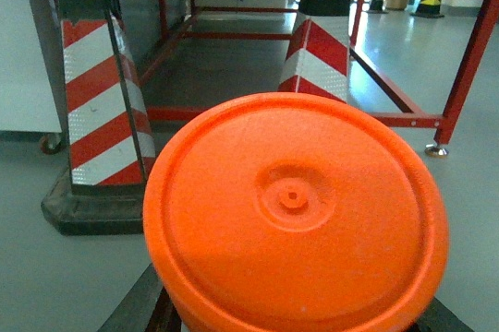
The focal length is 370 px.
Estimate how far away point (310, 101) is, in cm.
6.7
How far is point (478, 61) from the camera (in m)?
1.194
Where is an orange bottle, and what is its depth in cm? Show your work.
Position in the image: (294, 229)
Opposite edges: (168, 292), (423, 163)
Size in pixels = sqrt((423 - 168)^2 + (292 - 163)^2) = 286 px
Real size: about 4.8 cm
Distance = focal length * real size / size in pixels = 370 * 4.8 / 286 = 6.2 cm
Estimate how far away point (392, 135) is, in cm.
6.6
